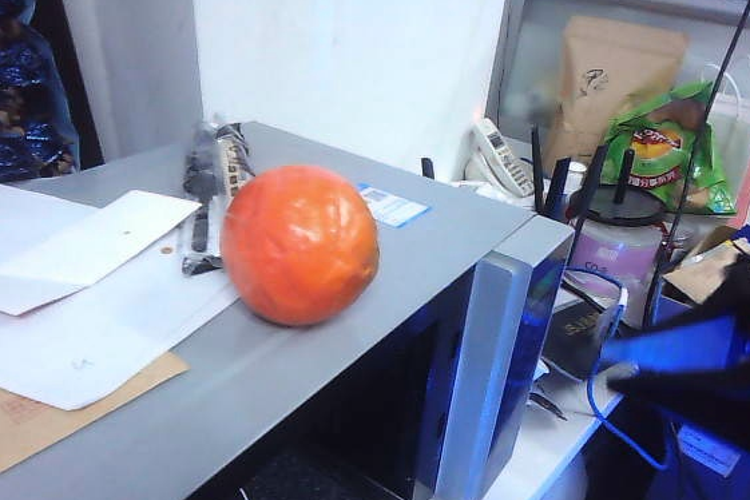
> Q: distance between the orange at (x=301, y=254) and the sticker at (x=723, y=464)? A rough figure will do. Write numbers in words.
Sixty-nine centimetres.
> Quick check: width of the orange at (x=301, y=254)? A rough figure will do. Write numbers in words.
Seven centimetres.
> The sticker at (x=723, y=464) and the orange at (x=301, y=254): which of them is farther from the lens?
The sticker.
